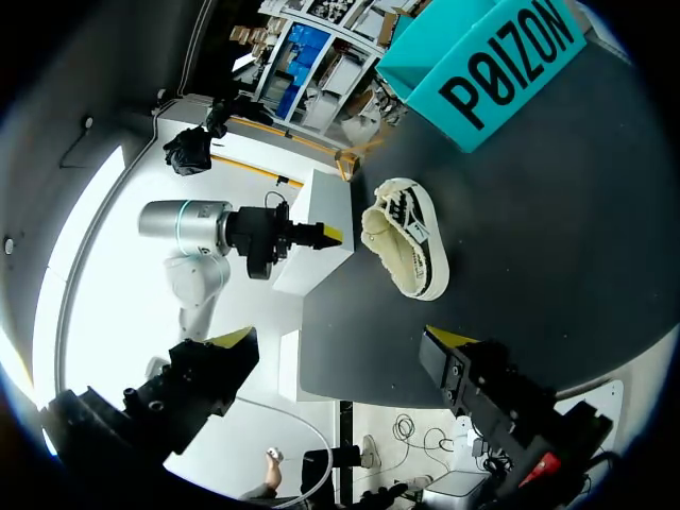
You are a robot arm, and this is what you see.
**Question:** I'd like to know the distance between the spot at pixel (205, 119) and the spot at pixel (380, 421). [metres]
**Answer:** 3.19m

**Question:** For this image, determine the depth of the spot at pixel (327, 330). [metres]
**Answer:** 0.63m

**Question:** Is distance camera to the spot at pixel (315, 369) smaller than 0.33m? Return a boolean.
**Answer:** false

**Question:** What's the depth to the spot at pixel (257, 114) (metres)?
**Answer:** 1.78m

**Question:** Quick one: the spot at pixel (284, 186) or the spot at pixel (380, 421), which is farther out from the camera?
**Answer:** the spot at pixel (284, 186)

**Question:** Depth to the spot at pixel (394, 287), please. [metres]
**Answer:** 0.42m

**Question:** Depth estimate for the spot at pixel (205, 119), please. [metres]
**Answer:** 1.76m

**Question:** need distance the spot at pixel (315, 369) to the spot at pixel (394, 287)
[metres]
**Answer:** 0.41m

